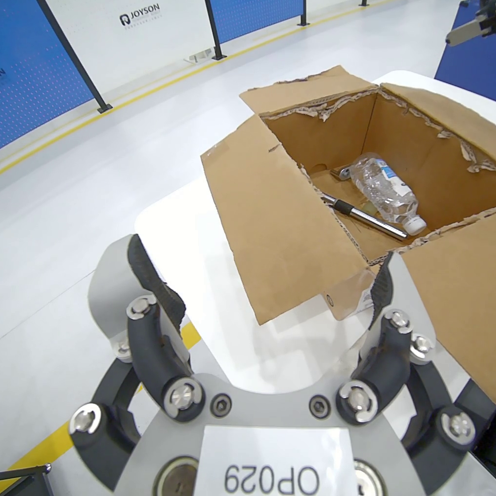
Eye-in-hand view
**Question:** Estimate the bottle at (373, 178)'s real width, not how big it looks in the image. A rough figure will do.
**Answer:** 6 cm.

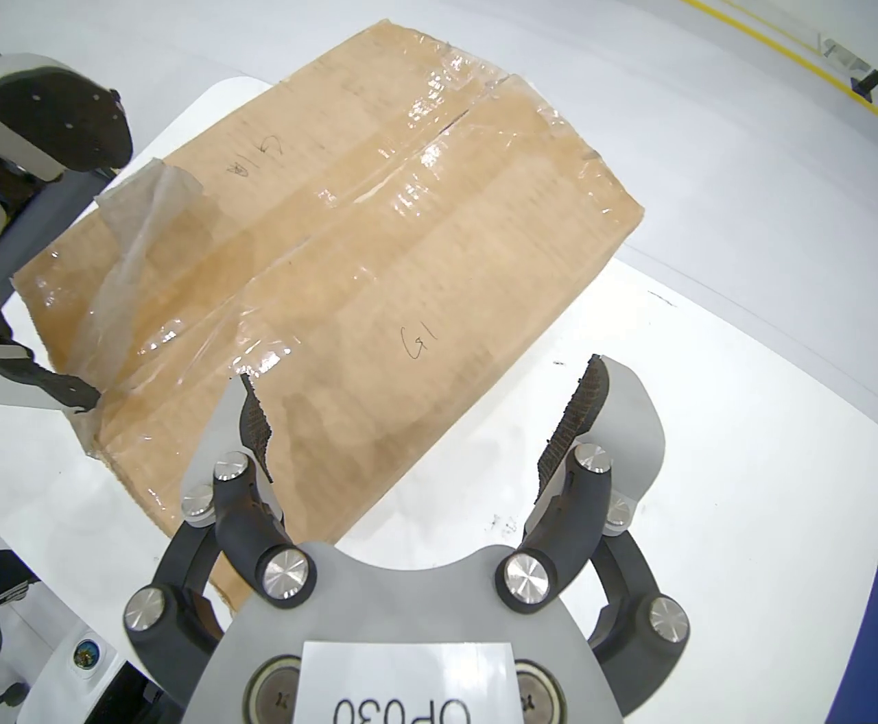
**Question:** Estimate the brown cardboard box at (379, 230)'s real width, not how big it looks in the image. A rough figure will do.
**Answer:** 31 cm.

